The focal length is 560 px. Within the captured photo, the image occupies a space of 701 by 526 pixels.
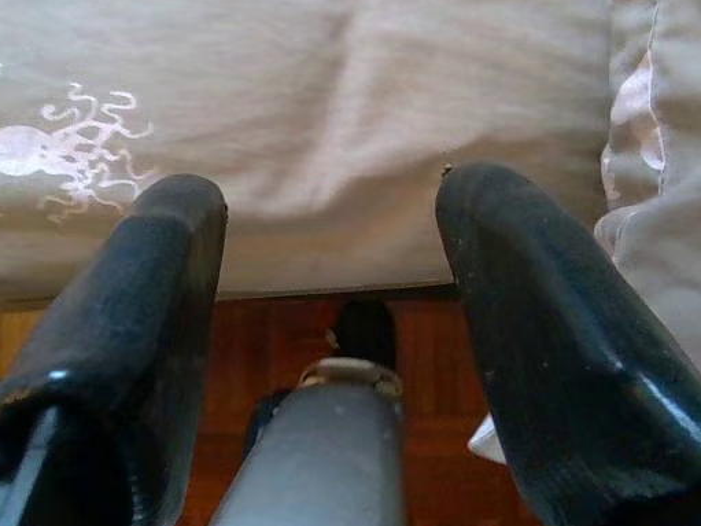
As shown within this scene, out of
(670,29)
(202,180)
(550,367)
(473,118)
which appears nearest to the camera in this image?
(550,367)

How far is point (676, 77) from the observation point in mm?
168

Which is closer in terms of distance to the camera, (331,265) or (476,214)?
(476,214)

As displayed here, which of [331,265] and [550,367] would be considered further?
[331,265]

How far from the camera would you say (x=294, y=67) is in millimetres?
227

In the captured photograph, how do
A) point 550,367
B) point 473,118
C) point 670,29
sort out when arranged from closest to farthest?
point 550,367, point 670,29, point 473,118

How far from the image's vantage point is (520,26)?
212 mm

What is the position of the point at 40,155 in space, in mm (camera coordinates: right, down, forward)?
(-139, -48, 235)

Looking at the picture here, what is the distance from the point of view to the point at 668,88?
17.0 centimetres

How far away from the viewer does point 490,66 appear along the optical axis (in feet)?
0.710

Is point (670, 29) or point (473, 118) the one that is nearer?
point (670, 29)

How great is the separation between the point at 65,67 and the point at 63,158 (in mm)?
39

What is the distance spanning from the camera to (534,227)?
0.071 metres

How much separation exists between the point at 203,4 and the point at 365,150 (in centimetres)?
9.2

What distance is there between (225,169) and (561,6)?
152 millimetres

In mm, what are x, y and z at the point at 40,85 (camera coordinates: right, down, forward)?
(-136, -77, 228)

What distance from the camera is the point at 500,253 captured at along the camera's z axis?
0.076 metres

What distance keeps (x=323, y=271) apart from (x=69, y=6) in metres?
0.161

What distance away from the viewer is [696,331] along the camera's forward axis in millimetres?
175

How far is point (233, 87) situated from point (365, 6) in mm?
65

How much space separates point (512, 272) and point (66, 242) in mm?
239

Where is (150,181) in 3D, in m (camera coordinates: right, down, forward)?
(-0.092, -0.037, 0.243)

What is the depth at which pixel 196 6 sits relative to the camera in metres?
0.223
